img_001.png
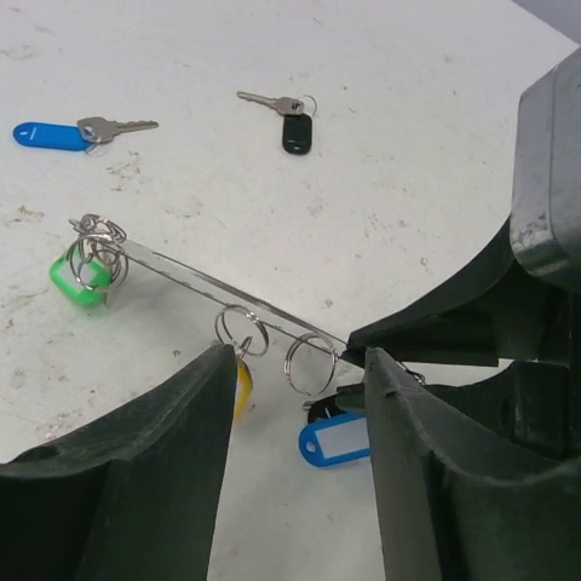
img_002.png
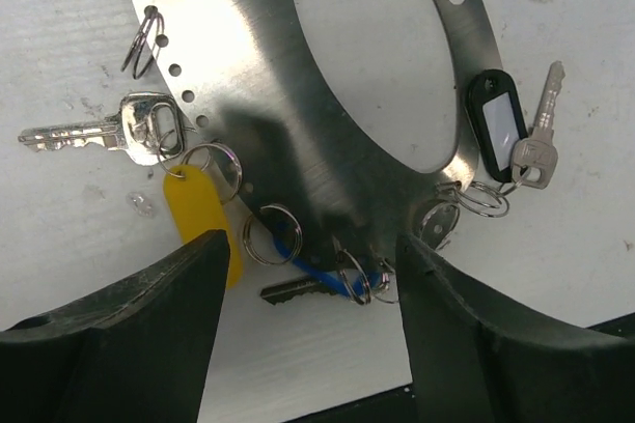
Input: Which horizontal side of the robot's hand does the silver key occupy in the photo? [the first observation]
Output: Left
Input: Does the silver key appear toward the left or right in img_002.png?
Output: Left
